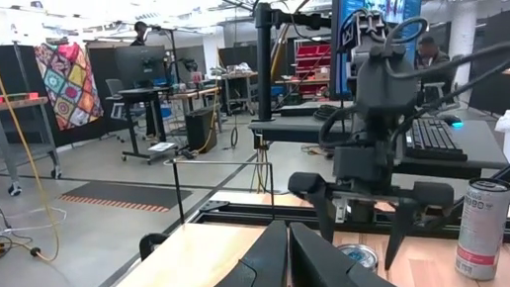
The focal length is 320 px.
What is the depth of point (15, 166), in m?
3.504
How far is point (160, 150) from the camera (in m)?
4.350
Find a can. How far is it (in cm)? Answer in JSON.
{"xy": [487, 197], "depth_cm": 46.1}
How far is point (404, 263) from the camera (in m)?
0.565
